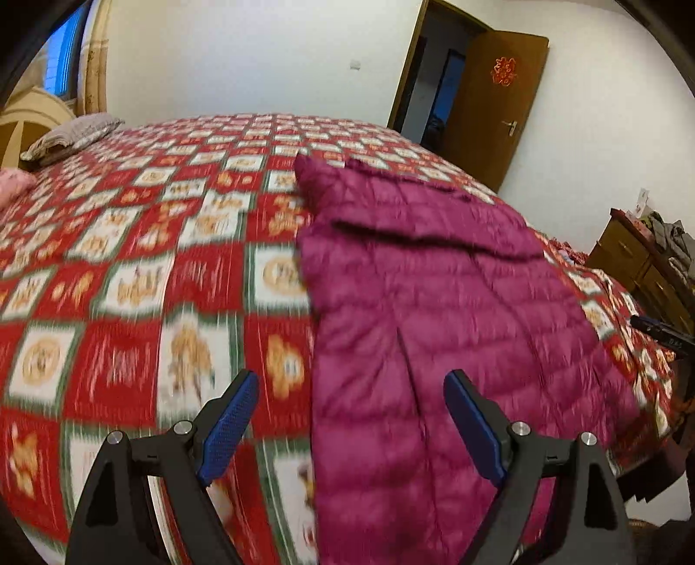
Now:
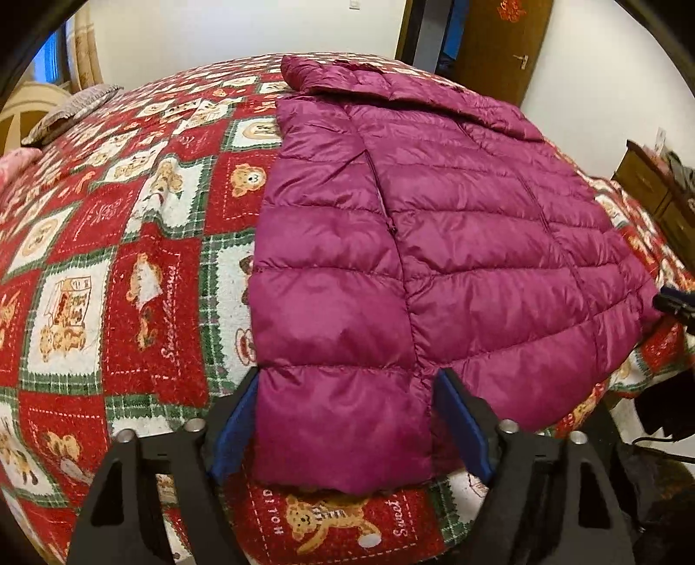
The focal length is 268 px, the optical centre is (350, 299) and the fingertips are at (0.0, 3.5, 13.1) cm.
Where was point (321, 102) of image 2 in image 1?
[345, 242]
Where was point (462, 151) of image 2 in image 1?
[477, 309]
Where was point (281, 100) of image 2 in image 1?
[299, 223]
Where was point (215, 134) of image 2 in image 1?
[232, 272]
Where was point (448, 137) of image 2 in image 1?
[465, 289]
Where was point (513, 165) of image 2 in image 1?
[519, 312]
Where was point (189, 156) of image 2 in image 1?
[208, 306]
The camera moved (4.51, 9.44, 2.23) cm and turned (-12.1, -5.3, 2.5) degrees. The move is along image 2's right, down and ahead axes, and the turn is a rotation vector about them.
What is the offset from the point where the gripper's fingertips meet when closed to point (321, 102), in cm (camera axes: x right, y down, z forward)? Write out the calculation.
In image 1: (345, 242)
Lens distortion: too large to triangulate
Depth: about 22.8 cm
Right of the camera: about -3.1 cm
Down from the camera: about -21.0 cm
From the fingertips = (right, down, depth) - fingertips = (-3.1, -21.0, 22.8) - (0.0, 3.5, 13.1) = (-3.1, -24.5, 9.7) cm
Would the fingertips close on that exact spot? no
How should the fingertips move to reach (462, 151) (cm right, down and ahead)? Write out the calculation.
In image 1: (477, 309)
Lens distortion: too large to triangulate
Depth: about 20.6 cm
Right of the camera: about 10.4 cm
Down from the camera: about -13.8 cm
From the fingertips = (right, down, depth) - fingertips = (10.4, -13.8, 20.6) - (0.0, 3.5, 13.1) = (10.4, -17.3, 7.5) cm
Would the fingertips close on that exact spot? no
